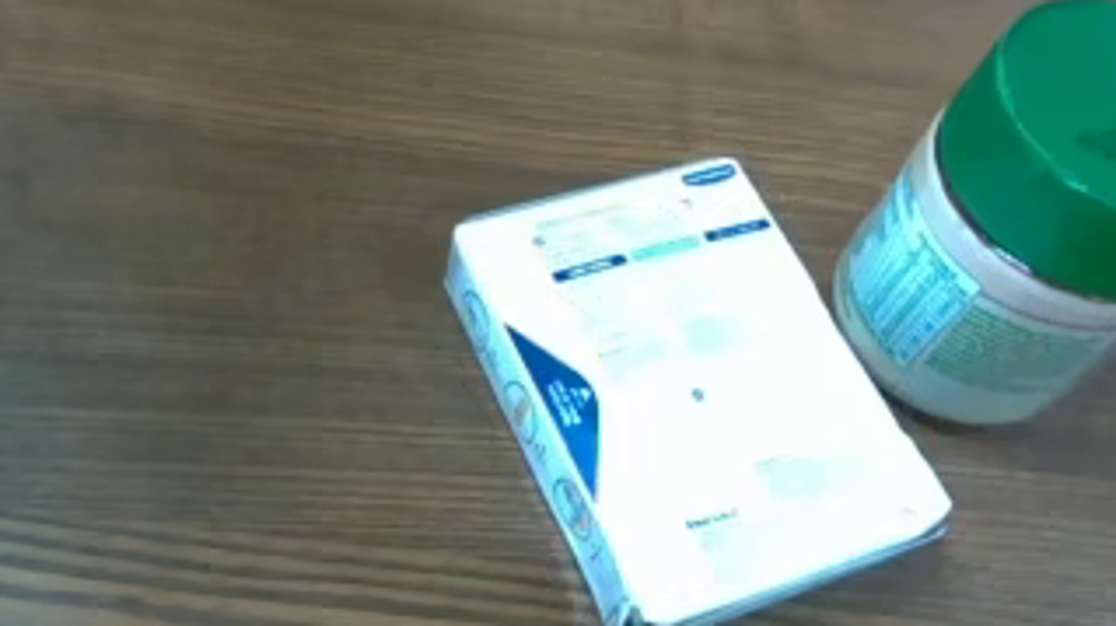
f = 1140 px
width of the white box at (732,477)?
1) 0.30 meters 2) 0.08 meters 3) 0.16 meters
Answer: 2
